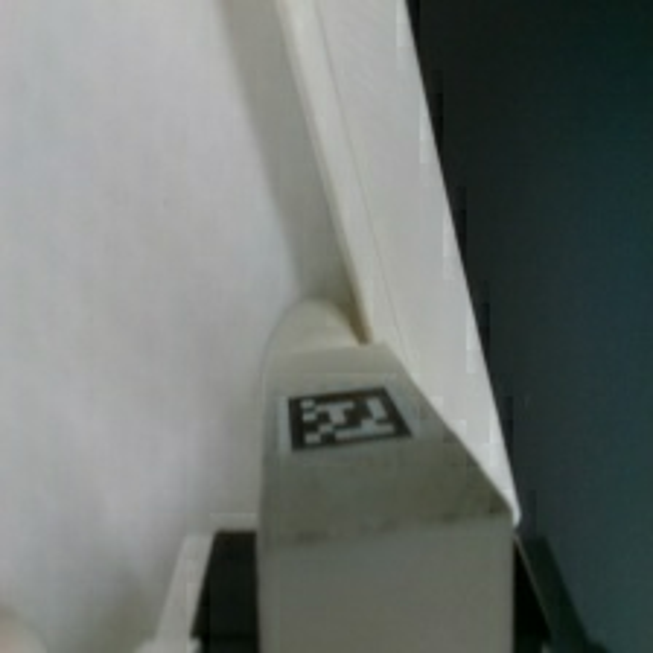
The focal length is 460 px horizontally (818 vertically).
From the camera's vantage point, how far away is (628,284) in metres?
0.171

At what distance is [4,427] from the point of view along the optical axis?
0.446 ft

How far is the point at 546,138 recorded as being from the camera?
15.7 centimetres

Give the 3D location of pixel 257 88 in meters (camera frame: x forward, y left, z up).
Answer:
(0.135, 0.022, 0.038)

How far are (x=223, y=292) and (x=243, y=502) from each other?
0.132ft

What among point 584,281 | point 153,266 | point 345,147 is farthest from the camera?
point 584,281

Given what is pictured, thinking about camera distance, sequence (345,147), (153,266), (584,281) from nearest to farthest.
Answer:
1. (345,147)
2. (153,266)
3. (584,281)

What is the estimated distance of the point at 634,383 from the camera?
0.581 feet

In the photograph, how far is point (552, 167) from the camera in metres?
0.159

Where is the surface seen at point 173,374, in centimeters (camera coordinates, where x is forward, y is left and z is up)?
(14.2, 4.9, -0.9)

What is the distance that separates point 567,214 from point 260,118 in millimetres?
108

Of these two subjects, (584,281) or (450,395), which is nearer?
(450,395)

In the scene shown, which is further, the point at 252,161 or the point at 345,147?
the point at 252,161

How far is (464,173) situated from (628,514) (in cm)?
10.7

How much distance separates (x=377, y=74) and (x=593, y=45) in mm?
88

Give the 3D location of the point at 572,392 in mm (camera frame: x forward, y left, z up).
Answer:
(172, -90, -15)

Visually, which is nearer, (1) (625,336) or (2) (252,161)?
(2) (252,161)

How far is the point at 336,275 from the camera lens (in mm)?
147

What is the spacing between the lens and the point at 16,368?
134 millimetres

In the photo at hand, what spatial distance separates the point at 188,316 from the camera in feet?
0.462

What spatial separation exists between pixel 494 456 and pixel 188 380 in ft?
0.308

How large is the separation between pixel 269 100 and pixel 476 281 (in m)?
0.078

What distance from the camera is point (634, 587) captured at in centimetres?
19.0
